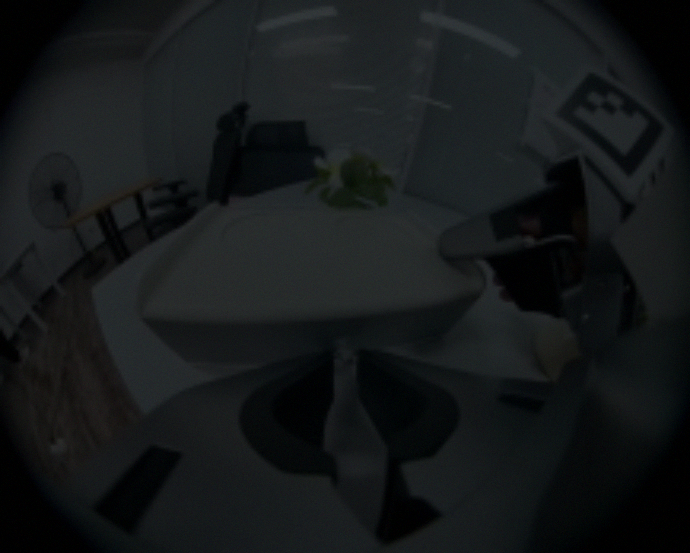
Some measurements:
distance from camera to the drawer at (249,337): 8 centimeters.
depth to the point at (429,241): 16 centimeters.
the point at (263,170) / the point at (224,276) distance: 91 centimeters.
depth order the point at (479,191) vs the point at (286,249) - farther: The point at (479,191).
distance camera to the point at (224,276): 8 centimeters.
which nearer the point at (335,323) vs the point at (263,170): The point at (335,323).
